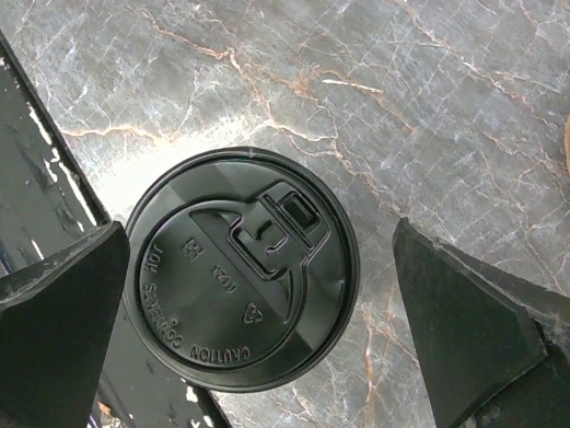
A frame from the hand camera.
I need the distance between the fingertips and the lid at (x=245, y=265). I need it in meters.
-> 0.020m.
